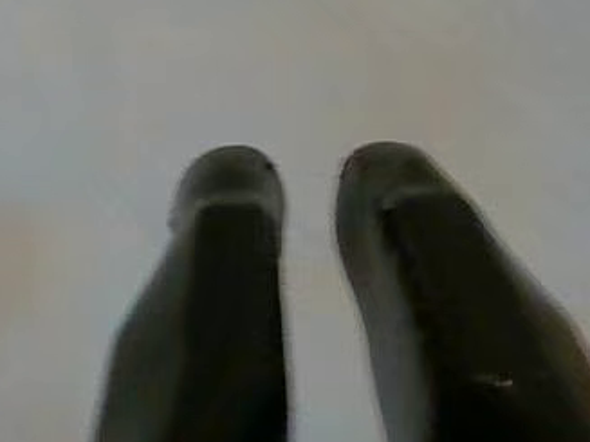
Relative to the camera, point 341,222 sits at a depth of 4.0 inches.
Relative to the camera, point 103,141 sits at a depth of 9.6 inches.
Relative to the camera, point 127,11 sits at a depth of 10.8 inches.
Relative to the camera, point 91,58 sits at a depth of 10.3 inches.
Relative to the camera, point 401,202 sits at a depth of 3.2 inches.
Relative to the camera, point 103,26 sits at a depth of 10.6 inches.
